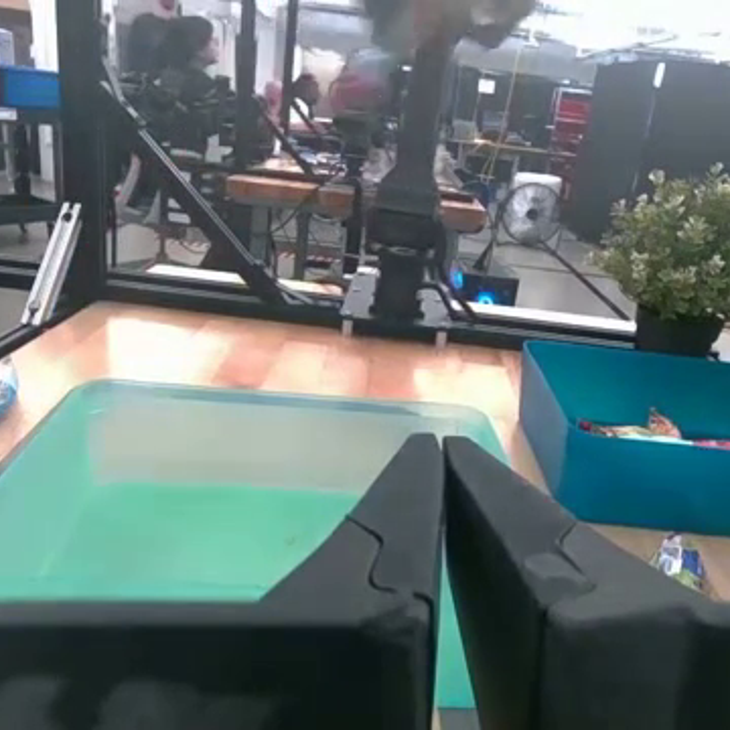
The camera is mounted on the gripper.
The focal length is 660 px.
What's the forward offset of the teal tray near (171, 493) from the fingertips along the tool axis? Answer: The teal tray near (171, 493) is 270 millimeters ahead.
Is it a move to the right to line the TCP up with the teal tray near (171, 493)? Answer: No
